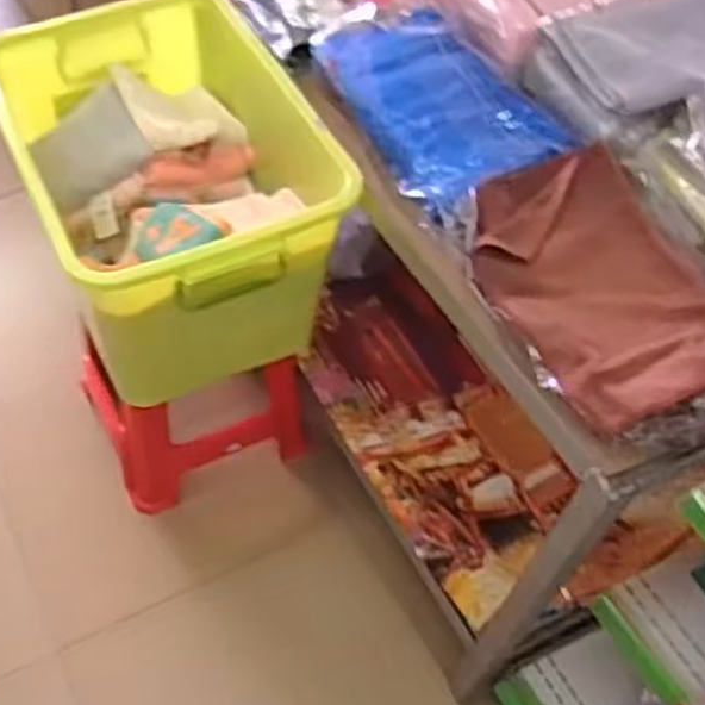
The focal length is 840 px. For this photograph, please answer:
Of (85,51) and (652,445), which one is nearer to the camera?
(652,445)

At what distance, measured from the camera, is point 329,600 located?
1.519m

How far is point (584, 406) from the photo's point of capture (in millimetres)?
883

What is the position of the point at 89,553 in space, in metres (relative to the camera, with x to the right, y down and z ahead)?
(-0.501, 0.385, 1.529)

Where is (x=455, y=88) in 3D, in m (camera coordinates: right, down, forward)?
(0.120, -0.323, 1.100)

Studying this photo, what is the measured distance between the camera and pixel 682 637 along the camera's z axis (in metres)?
1.082

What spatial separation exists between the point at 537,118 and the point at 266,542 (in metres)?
0.887

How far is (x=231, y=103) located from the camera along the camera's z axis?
53.67 inches

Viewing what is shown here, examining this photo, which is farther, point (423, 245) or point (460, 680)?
point (460, 680)

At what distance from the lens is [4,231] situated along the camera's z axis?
70.81 inches

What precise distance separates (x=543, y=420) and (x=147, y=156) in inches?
26.04

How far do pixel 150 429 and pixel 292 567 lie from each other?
36.8 centimetres

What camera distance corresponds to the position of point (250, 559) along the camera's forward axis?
1568mm

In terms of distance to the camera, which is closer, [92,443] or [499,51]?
[499,51]

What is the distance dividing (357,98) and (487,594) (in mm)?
720

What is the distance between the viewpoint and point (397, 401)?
152.1cm

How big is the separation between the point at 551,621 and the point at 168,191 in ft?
2.885

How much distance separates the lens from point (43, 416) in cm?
160.3

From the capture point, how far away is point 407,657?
148.3cm

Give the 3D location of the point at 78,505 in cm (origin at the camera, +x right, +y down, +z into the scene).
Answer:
(-53.5, 30.0, 156.3)

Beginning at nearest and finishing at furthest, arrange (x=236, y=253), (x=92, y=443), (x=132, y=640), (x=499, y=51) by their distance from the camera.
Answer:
(x=236, y=253)
(x=499, y=51)
(x=132, y=640)
(x=92, y=443)

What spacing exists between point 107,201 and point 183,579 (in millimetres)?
738

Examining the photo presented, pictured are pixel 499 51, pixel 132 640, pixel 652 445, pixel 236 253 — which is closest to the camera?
pixel 652 445
